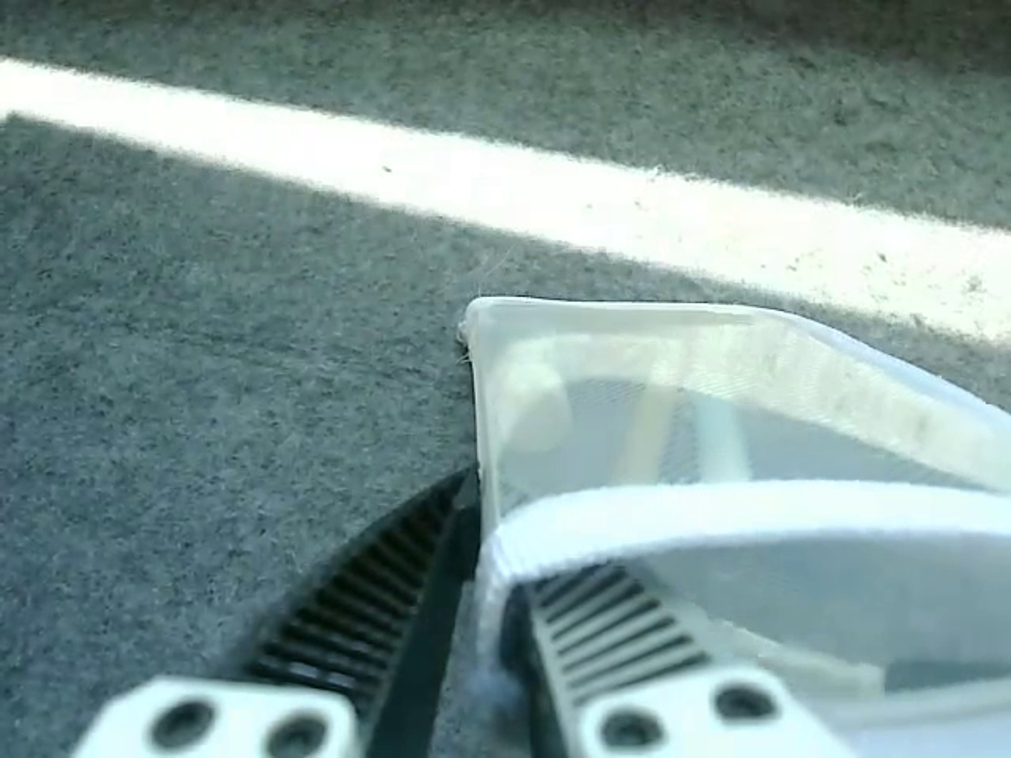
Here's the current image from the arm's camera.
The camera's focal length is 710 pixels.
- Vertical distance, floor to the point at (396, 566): 16.7 centimeters
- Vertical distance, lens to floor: 27.5 centimeters
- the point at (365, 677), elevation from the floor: 18.5 centimeters
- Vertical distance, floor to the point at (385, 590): 17.2 centimeters
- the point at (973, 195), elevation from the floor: 0.0 centimeters
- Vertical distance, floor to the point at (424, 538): 15.9 centimeters
